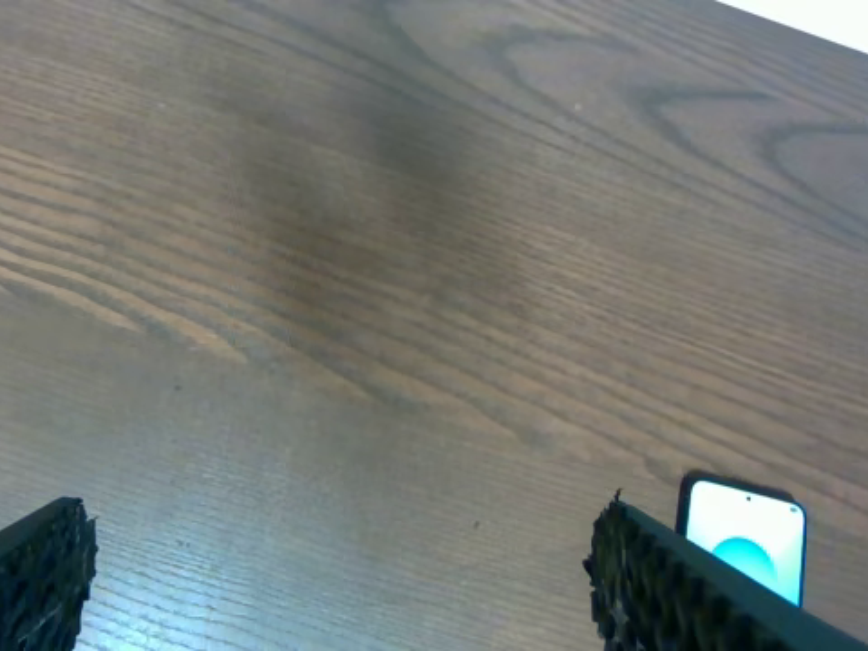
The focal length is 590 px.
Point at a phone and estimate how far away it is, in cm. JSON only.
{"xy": [738, 518], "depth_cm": 34.0}
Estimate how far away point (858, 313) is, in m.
0.389
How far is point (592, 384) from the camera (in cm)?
35.6
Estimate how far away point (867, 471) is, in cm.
36.5
